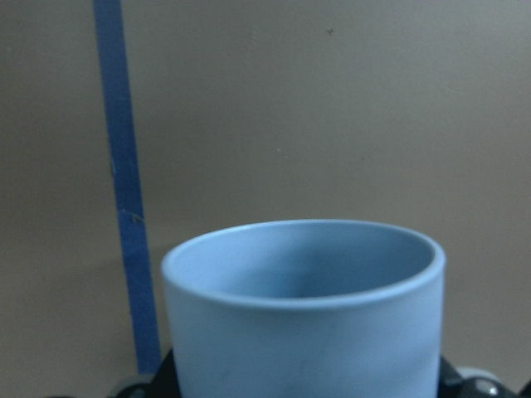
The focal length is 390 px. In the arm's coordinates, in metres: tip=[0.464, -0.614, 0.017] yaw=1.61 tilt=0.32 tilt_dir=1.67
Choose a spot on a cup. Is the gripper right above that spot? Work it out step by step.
Cup: pixel (297, 308)
Spot straight below the gripper: (280, 321)
Gap right in the picture: about -0.020 m (as if seen from straight overhead; perspective puts the point's pixel right of the landing spot)
Gap up in the picture: about 0.033 m
Picture right, in the arm's axes = (cos(yaw), sin(yaw)) = (cos(1.61), sin(1.61)) = (-0.039, 0.999)
Picture up, in the arm's axes = (-sin(yaw), cos(yaw)) = (-0.999, -0.039)
Move = gap right * picture right + gap up * picture up = -0.020 * (-0.039, 0.999) + 0.033 * (-0.999, -0.039) = (-0.032, -0.021) m
Goal = tip + move = (0.464, -0.614) + (-0.032, -0.021) = (0.432, -0.635) m
Length of the move = sqrt((-0.032)^2 + (-0.021)^2) = 0.038 m
Lined up (within 0.02 m)? 0.038 >= 0.02, so no
